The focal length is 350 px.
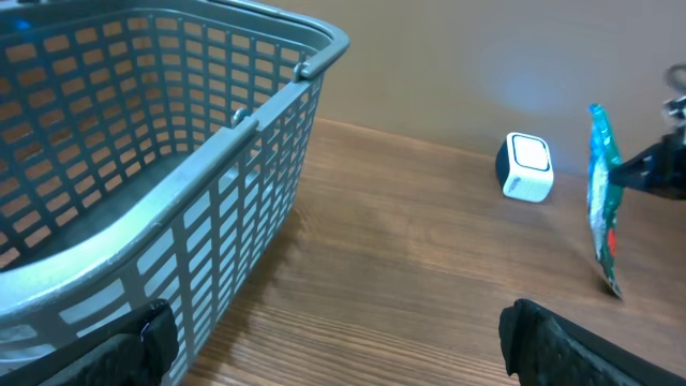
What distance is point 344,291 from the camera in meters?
0.464

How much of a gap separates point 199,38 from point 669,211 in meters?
0.987

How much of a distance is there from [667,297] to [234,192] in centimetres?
69.2

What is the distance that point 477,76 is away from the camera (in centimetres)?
70.6

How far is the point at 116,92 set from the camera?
0.441 metres

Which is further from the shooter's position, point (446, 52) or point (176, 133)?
point (446, 52)

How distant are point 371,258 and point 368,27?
45.1 cm

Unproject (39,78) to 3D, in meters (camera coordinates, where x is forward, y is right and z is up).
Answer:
(0.345, -0.306, 0.115)

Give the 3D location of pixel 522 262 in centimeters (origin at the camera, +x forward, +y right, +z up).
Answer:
(56.1, 28.8, -11.1)

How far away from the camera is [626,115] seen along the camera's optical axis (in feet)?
2.335

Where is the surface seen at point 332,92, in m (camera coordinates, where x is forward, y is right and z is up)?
(0.772, -0.027, 0.223)

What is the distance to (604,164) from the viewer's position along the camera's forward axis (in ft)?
1.640

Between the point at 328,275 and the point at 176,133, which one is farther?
the point at 176,133

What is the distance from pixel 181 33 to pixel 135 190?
22.7cm

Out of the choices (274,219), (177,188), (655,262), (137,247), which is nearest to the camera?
(137,247)

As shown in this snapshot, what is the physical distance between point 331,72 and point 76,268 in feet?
2.253

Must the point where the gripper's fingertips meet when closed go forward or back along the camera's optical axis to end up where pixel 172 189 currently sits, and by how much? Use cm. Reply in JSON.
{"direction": "forward", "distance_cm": 6.6}

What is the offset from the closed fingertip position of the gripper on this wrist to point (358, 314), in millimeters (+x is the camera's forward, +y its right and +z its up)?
(347, 18, -120)

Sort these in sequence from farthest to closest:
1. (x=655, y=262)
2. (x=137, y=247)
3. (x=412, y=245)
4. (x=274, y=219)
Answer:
(x=655, y=262), (x=412, y=245), (x=274, y=219), (x=137, y=247)

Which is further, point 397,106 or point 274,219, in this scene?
point 397,106

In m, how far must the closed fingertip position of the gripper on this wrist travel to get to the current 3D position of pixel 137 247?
0.094

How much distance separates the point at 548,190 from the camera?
26.28 inches

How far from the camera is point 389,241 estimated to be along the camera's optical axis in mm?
548

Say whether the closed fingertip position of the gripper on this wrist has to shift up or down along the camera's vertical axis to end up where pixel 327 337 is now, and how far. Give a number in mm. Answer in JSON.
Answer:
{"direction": "down", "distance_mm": 137}

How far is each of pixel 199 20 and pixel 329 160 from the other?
32.8cm

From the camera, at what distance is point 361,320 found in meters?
0.437

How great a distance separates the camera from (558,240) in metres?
0.617
